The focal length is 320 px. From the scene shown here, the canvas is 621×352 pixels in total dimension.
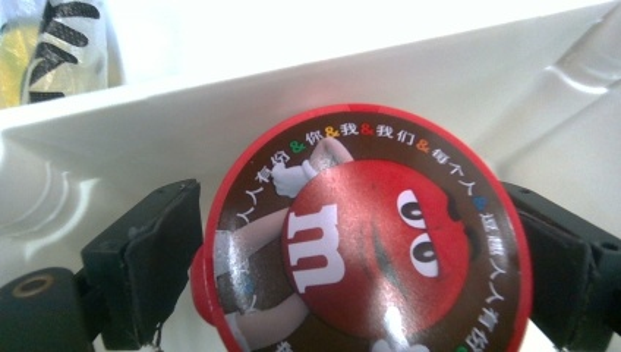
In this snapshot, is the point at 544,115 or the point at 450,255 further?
the point at 544,115

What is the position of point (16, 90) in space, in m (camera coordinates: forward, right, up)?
(0.140, -0.130, 0.038)

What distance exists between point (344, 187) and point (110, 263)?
45mm

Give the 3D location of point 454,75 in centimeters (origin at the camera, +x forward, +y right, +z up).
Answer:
(9.5, 4.3, 3.0)

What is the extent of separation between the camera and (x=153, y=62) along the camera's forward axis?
0.557 ft

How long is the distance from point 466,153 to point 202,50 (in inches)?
6.16

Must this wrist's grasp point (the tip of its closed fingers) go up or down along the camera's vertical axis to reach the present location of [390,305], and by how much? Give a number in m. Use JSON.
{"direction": "down", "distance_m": 0.017}

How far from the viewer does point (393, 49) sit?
7.7 centimetres

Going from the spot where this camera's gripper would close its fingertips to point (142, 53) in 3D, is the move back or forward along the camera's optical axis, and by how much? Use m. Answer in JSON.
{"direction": "forward", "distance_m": 0.059}

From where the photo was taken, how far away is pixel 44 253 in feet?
0.248

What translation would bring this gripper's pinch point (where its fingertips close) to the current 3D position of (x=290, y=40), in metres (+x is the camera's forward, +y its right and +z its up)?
(0.069, -0.020, 0.084)

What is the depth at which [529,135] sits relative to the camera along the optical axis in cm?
13.1

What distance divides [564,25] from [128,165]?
128 millimetres

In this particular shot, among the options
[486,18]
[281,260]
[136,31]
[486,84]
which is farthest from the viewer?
[136,31]

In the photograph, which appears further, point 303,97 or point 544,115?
point 544,115

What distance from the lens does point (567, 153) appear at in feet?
0.409

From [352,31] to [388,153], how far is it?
0.141 m

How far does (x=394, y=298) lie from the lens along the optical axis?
0.057m

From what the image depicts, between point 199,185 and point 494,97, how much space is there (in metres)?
0.105

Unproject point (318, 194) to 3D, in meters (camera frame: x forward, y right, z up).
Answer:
(0.062, 0.002, -0.004)

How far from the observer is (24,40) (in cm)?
15.0

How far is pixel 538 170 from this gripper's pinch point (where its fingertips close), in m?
0.095

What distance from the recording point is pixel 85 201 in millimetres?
81

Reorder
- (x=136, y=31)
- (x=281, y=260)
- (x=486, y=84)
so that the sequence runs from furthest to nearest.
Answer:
(x=136, y=31) → (x=486, y=84) → (x=281, y=260)

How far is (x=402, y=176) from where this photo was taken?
67 mm

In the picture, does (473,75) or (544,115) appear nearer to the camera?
(473,75)
